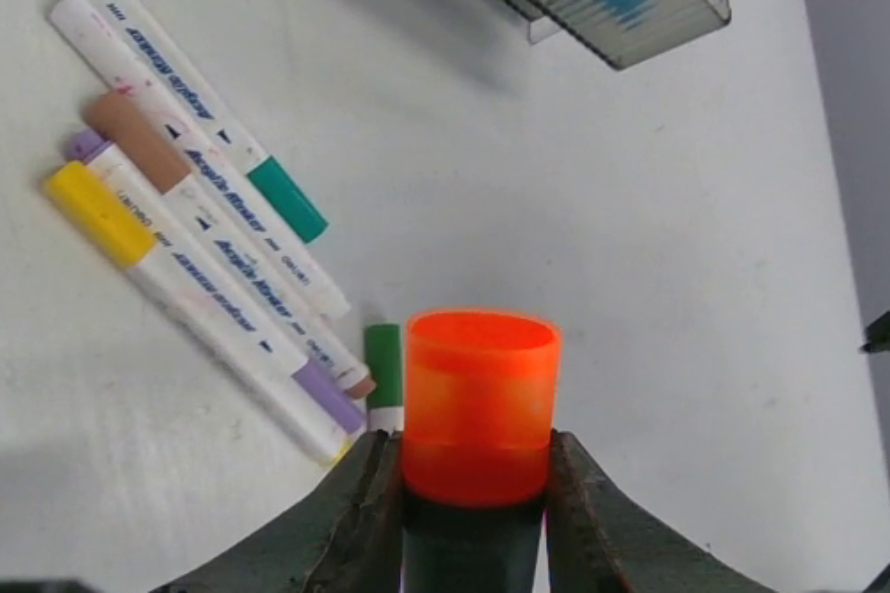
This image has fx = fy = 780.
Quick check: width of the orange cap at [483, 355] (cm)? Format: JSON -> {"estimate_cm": 2.5}
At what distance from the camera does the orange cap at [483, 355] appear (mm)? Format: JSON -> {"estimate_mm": 122}
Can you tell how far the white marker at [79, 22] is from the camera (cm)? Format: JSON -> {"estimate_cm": 21.4}
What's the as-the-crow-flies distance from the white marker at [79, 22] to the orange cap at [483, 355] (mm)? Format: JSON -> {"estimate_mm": 174}
